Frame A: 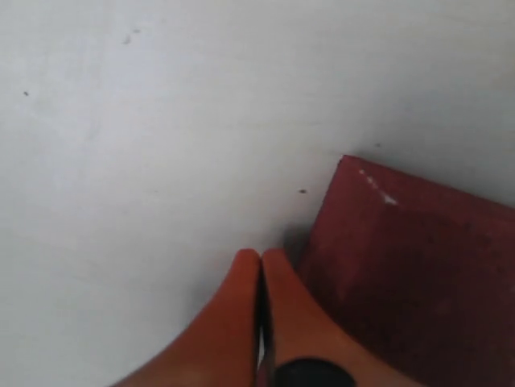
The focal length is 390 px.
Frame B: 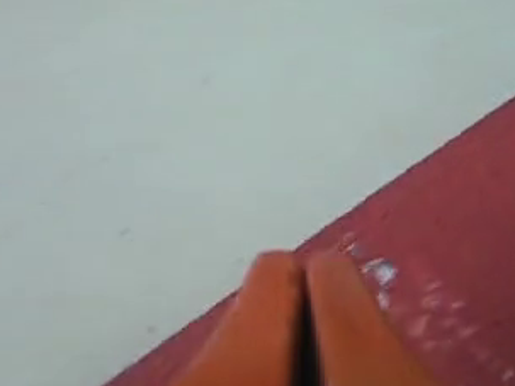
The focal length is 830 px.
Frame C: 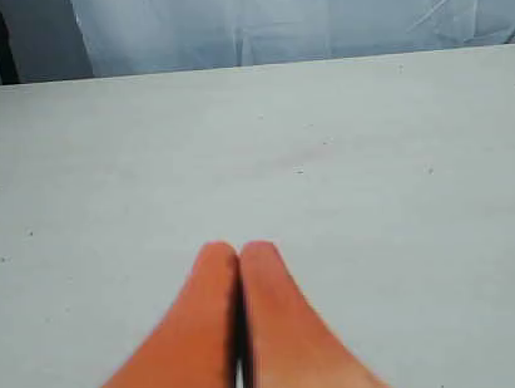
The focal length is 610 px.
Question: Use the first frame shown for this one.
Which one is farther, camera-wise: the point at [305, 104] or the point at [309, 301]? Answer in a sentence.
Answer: Between the point at [305, 104] and the point at [309, 301], the object deeper in the scene is the point at [305, 104].

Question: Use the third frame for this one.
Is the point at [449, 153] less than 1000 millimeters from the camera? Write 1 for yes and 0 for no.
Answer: 1

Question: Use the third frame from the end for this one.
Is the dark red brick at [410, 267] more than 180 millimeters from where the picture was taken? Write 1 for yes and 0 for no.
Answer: 0

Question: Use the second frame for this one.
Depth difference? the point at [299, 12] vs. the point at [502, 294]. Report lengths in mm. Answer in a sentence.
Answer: How much farther the point at [299, 12] is than the point at [502, 294] from the camera: 101 millimeters.

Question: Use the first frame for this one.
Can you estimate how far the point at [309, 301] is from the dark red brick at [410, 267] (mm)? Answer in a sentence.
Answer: A straight line from the dark red brick at [410, 267] to the point at [309, 301] would be 29 millimeters long.

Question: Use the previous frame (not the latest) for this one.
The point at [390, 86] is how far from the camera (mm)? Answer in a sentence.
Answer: Along the camera's viewing axis, the point at [390, 86] is 332 millimeters out.

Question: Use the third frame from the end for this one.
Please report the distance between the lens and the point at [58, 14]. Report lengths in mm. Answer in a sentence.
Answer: Measured from the camera, the point at [58, 14] is 122 millimeters away.

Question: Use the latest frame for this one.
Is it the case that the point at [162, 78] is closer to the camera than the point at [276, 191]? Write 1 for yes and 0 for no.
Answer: 0

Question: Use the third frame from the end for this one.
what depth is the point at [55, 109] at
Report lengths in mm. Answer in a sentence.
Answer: The point at [55, 109] is at a depth of 128 millimeters.

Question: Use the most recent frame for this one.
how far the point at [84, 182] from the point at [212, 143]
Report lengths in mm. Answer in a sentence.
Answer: The segment joining the point at [84, 182] and the point at [212, 143] has a length of 117 millimeters.

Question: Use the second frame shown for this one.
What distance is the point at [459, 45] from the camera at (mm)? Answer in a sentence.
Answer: The point at [459, 45] appears at a camera distance of 340 millimeters.

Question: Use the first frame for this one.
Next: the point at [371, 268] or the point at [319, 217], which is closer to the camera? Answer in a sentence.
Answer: Of the point at [371, 268] and the point at [319, 217], the camera is closer to the point at [371, 268].

